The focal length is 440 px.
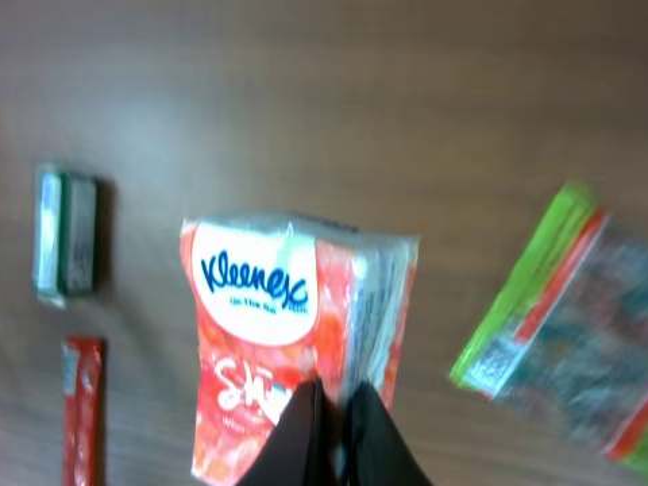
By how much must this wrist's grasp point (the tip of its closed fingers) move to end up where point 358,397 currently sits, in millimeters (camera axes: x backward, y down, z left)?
(9, -4, -4)

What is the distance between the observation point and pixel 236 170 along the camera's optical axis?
1.087 ft

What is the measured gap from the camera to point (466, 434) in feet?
0.96

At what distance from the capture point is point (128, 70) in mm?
353

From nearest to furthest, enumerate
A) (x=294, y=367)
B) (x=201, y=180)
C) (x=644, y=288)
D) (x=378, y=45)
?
(x=294, y=367) → (x=644, y=288) → (x=378, y=45) → (x=201, y=180)

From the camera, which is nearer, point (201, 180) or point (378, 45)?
point (378, 45)

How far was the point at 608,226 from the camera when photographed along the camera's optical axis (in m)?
0.28

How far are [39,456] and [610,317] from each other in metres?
0.44

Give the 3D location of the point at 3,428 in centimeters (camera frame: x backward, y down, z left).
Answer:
(-37.1, 15.5, 26.7)

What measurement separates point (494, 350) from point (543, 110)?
16.2 centimetres

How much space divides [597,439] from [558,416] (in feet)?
0.09

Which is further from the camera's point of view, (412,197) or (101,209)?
(101,209)

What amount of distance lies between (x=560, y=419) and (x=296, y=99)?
28.3 cm

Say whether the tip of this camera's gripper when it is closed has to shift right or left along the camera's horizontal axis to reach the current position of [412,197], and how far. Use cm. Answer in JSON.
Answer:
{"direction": "right", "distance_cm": 5.9}

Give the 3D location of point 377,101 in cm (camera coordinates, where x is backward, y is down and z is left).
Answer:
(-31.0, -10.0, -3.8)

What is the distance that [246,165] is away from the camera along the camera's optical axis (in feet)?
1.08

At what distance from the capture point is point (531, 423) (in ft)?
0.93

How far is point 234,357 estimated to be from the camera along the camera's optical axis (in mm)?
103

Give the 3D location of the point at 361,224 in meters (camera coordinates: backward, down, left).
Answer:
(-0.310, -0.013, -0.027)

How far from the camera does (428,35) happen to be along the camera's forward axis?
0.30 meters

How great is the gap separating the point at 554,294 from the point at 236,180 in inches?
9.23

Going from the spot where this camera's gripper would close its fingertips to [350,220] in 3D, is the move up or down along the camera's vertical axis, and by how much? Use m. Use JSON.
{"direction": "up", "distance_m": 0.050}

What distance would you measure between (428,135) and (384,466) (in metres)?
0.27

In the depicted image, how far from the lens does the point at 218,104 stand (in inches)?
13.22

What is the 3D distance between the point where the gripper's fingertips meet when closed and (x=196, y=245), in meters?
0.05

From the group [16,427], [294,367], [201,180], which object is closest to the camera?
[294,367]

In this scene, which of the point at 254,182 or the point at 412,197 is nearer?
the point at 412,197
